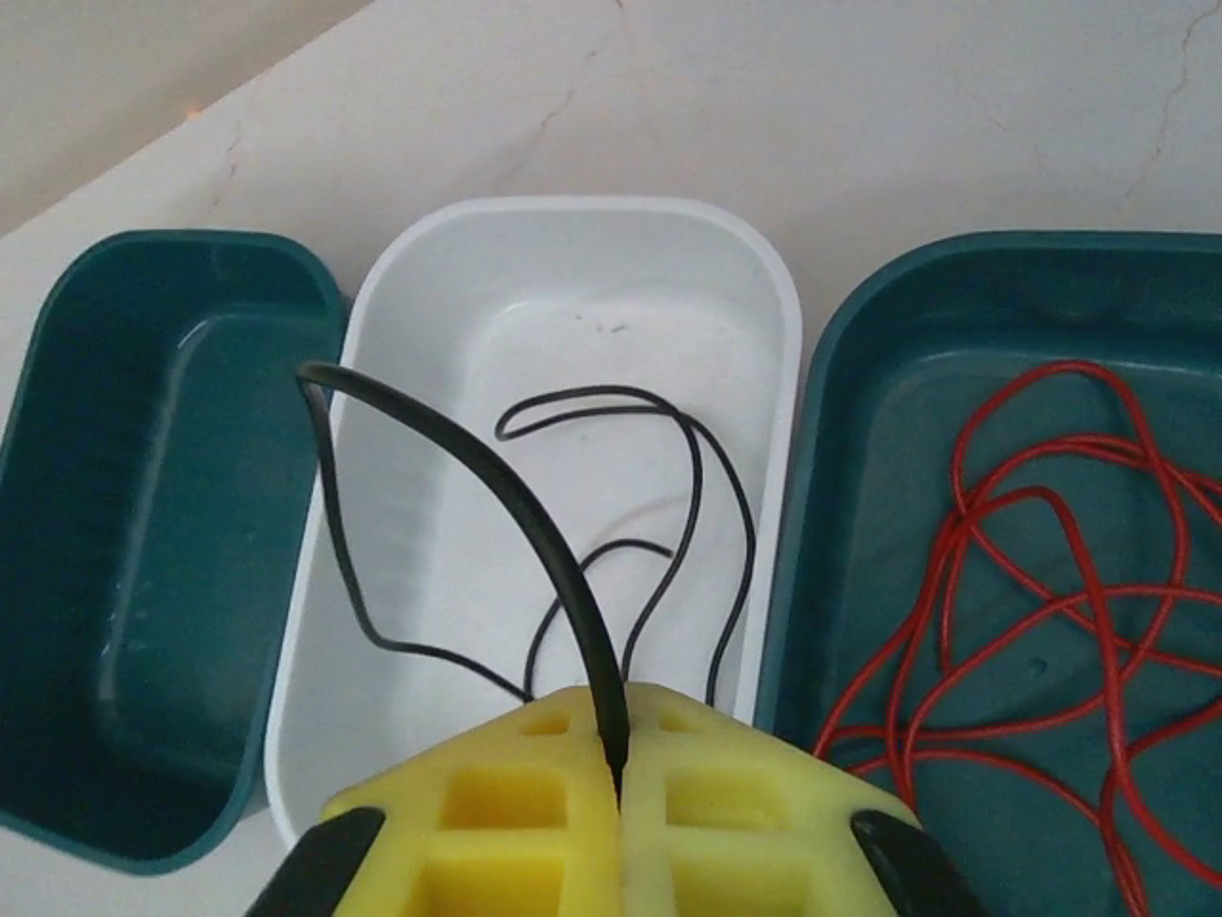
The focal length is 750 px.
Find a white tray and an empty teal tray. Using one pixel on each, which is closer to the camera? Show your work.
White tray: pixel (573, 214), depth ≈ 26.0 cm
Empty teal tray: pixel (115, 535), depth ≈ 36.2 cm
Comparison: 26.0 < 36.2
Closer: white tray
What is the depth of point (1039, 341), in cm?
25.6
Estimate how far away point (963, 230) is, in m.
0.279
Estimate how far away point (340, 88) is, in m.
0.383
